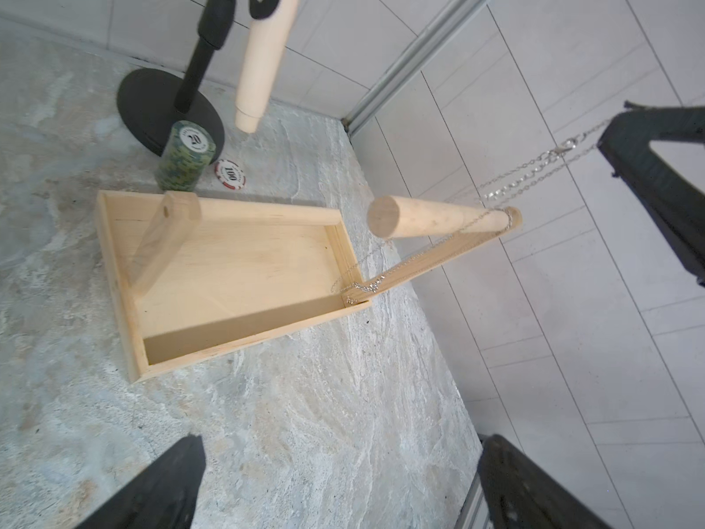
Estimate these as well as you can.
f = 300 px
Tell me the distance between the camera and the point at 36,102. I'd estimate 10.1 inches.
What distance separates the point at 593,85 from the camera? 18.6 inches or so.
Tell me if the point at 503,444 is beyond 6 inches from the camera. No.
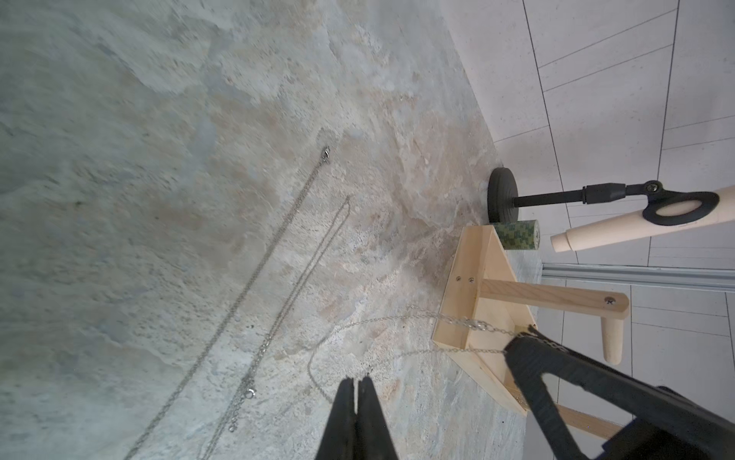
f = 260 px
Tell me the distance between the camera and the jewelry display stand at 469,254. I'd estimate 12.3 inches.
What distance separates the point at 603,165 from the camera? 16.8 inches or so.
Tell me if the point at 530,168 is beyond 10 inches from the camera. Yes.
